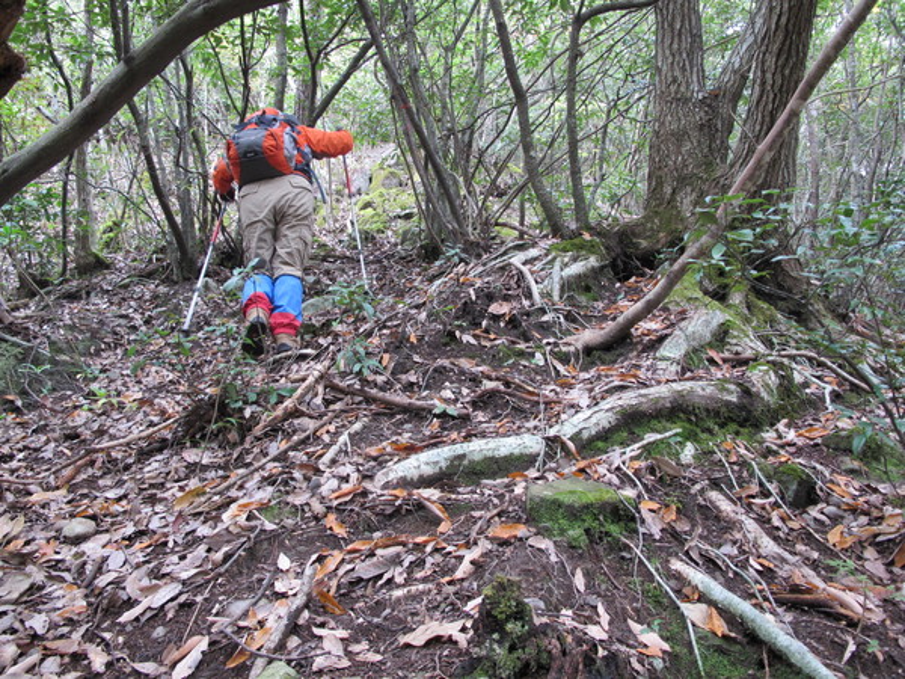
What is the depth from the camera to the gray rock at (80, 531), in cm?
302.9
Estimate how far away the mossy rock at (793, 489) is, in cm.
270.7
